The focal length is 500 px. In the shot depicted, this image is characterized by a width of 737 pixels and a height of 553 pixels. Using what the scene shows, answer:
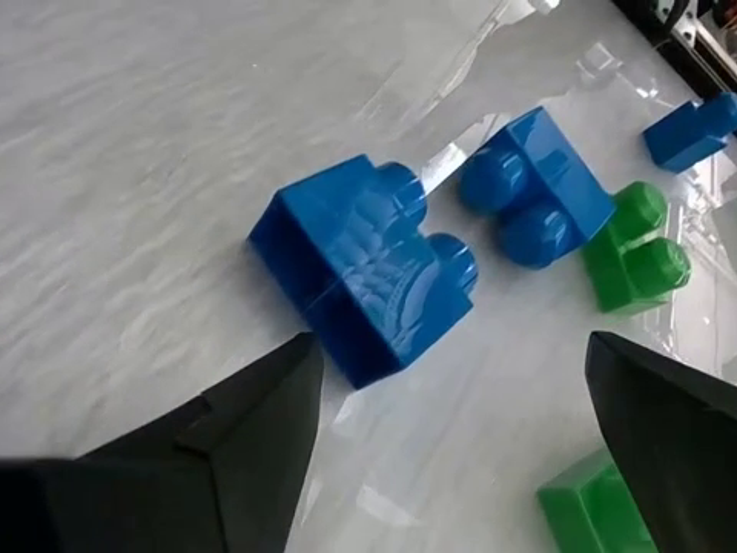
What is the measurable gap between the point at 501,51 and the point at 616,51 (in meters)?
0.155

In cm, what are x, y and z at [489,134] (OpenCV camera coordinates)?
(6.5, -7.6, 26.5)

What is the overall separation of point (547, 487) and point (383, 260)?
0.369 feet

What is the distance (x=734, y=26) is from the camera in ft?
10.996

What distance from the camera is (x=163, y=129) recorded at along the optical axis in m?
0.175

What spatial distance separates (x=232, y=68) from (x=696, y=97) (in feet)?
1.443

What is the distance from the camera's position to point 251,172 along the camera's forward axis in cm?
18.5

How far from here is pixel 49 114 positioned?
158mm

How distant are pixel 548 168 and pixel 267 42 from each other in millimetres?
134

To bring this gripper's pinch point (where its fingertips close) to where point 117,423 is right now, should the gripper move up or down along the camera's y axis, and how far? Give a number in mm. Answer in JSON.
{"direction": "down", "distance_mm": 20}

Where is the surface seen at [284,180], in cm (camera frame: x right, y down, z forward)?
(-3.1, -3.6, 19.1)

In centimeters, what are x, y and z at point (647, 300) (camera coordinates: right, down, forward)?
(13.9, 1.2, 23.9)

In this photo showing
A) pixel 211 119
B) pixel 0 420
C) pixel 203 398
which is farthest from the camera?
pixel 211 119

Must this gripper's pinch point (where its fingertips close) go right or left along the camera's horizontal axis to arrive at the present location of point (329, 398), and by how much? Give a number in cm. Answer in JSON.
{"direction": "left", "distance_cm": 3.1}

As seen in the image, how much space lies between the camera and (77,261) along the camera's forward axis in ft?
0.479

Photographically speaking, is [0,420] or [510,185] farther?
[510,185]

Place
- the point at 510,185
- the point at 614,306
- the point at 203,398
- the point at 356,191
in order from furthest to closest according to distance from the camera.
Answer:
the point at 614,306 > the point at 510,185 > the point at 356,191 > the point at 203,398

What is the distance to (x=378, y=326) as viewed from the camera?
148 mm

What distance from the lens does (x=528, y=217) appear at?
0.216 metres

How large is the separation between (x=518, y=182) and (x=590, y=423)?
11.3cm

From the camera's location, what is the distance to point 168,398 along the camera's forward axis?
5.65 inches

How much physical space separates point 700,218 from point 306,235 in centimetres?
33.6

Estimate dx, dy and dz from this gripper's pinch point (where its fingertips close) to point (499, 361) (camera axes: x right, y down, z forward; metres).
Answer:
(0.038, 0.017, 0.099)

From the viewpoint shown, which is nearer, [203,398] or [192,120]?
[203,398]

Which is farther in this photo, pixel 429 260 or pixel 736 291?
pixel 736 291

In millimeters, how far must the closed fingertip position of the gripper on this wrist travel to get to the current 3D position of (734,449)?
55

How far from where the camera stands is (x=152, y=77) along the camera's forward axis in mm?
181
